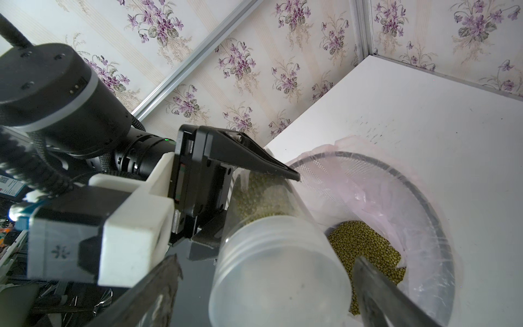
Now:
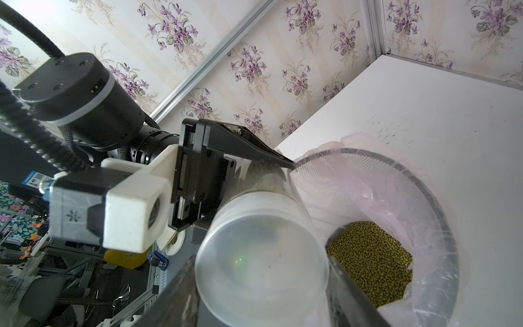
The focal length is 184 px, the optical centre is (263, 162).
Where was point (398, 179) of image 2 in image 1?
[393, 183]
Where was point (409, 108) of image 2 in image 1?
[395, 109]
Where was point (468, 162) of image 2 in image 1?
[451, 162]
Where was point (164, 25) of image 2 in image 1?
[146, 16]
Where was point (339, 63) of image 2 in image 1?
[328, 62]
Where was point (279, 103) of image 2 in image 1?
[269, 101]
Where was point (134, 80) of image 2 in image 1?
[113, 75]
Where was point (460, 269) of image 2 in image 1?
[456, 275]
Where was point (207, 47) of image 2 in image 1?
[193, 41]
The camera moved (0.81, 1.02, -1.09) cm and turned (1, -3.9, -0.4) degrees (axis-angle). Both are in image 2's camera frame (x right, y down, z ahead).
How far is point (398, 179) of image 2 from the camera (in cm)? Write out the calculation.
Match in image 1: (393, 183)
Lens distortion: small
Without the rotation = (393, 183) rotated by (-1, 3.9, 0.4) degrees = (413, 188)
Disparity in x = 413 - 398 = 15 px
Pixels from centre = 413 - 263 = 150 px
Depth = (focal length · move right - pixels from centre · move ahead) / disparity = (184 · 0.81 - 150 · (-1.09)) / 15 = (149.04 - (-163.5)) / 15 = 312.54 / 15 = 20.8 cm
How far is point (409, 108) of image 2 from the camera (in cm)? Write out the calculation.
Match in image 1: (395, 109)
Lens distortion: small
Without the rotation = (395, 109) rotated by (-1, 3.9, 0.4) degrees = (415, 111)
Disparity in x = 415 - 409 = 6 px, too small to triangulate
Depth ≈ 53.3 cm
